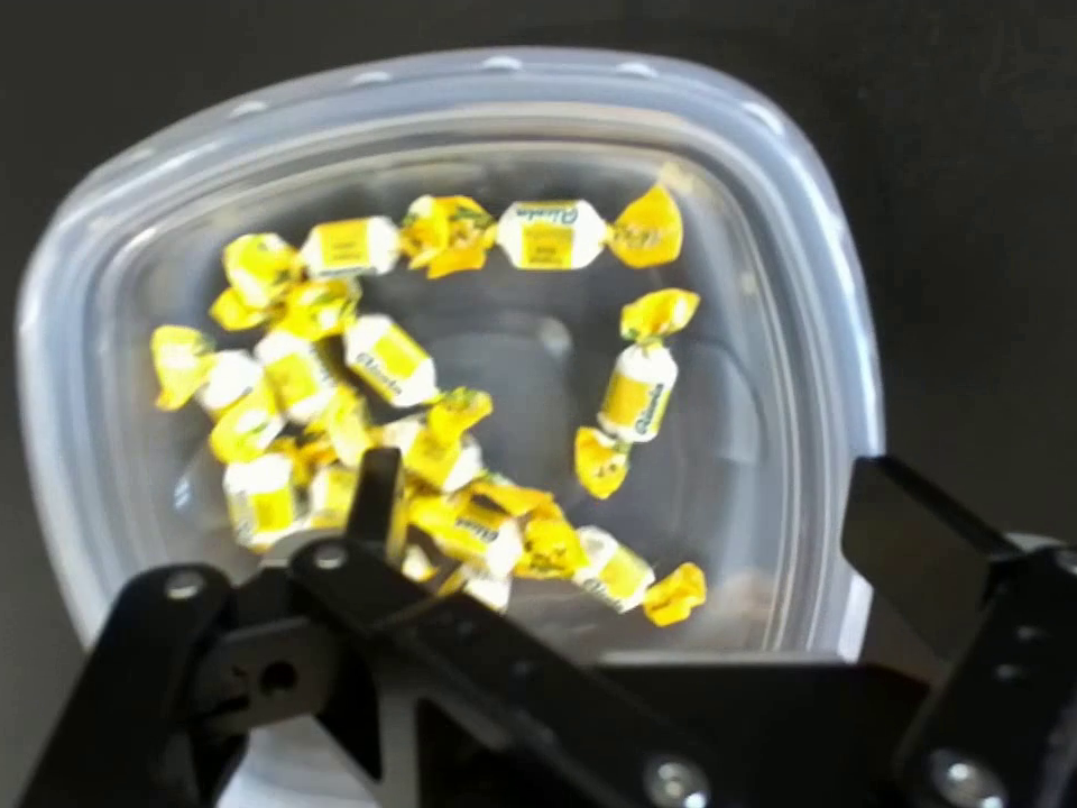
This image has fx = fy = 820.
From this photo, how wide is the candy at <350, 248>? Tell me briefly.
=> Best guess: 14 millimetres.
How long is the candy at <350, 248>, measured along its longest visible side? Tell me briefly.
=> around 27 millimetres
